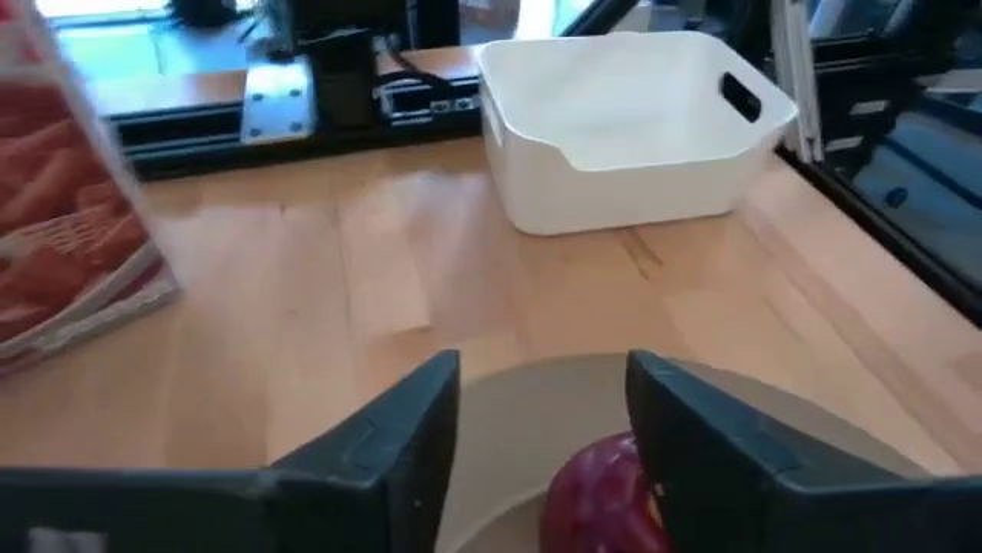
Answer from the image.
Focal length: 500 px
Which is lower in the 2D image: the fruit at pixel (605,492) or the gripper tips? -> the fruit at pixel (605,492)
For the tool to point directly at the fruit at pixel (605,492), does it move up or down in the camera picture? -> down
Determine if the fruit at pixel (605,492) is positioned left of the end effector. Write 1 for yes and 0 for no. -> 0
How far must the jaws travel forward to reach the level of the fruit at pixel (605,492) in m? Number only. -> 0.024
